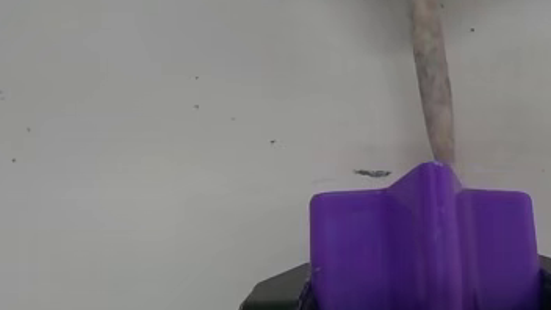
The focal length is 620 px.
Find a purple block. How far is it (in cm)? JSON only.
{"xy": [426, 281], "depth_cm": 7.8}
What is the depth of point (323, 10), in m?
0.119
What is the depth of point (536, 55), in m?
0.116
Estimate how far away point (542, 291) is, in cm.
8.2
